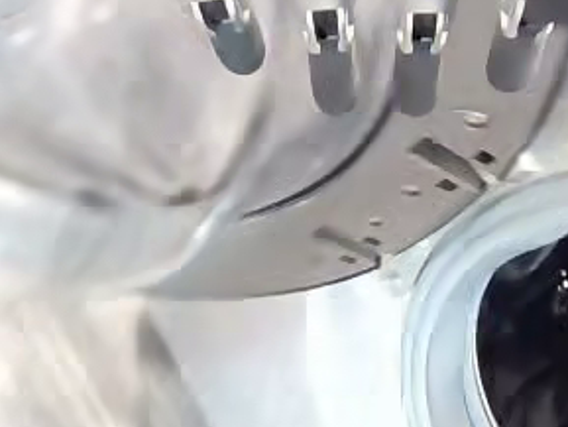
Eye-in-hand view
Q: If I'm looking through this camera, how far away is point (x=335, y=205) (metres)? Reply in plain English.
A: Point (x=335, y=205) is at a depth of 0.329 metres.
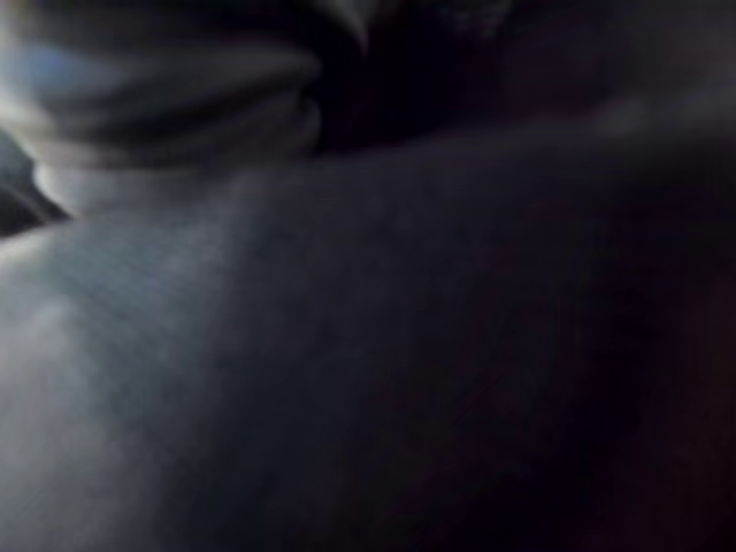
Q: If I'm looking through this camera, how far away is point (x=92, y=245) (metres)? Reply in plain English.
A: Point (x=92, y=245) is at a depth of 0.062 metres.
